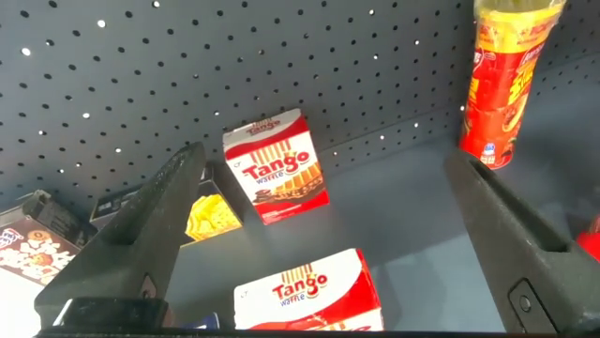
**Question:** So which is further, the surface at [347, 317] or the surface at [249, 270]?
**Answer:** the surface at [249, 270]

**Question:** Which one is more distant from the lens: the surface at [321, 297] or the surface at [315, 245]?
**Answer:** the surface at [315, 245]

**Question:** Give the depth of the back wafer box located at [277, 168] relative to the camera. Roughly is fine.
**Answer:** approximately 367 millimetres

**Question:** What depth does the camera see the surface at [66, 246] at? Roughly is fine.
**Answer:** approximately 375 millimetres

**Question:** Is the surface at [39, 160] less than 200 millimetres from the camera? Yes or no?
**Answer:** no

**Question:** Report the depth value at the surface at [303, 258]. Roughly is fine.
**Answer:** approximately 388 millimetres

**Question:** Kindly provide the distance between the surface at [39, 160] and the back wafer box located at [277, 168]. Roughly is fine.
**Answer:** approximately 261 millimetres

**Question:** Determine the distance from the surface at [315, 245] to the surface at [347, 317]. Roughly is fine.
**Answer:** approximately 198 millimetres

